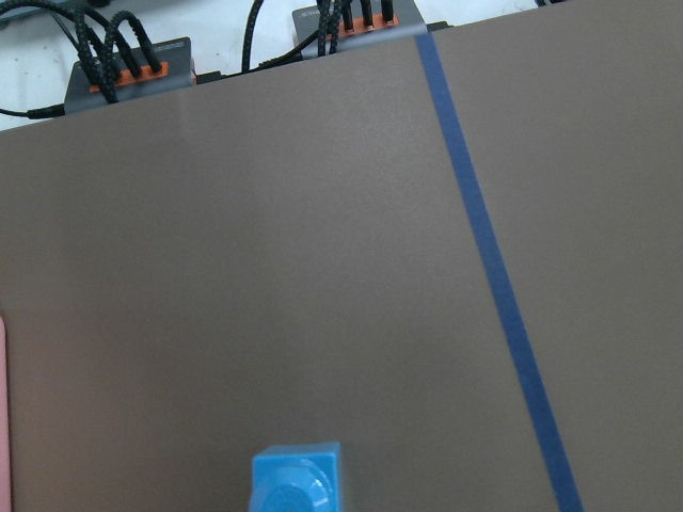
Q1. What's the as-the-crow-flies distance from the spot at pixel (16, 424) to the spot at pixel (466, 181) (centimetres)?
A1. 24.4 centimeters

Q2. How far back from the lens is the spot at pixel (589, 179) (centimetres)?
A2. 24.9 centimeters

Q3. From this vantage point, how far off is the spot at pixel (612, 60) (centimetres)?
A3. 26.6 centimeters

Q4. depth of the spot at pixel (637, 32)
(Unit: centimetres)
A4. 27.0 centimeters

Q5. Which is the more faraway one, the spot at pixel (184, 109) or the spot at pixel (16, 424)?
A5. the spot at pixel (184, 109)

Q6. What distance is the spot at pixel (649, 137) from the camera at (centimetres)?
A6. 25.4 centimeters

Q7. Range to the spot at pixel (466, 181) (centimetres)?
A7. 25.1 centimeters

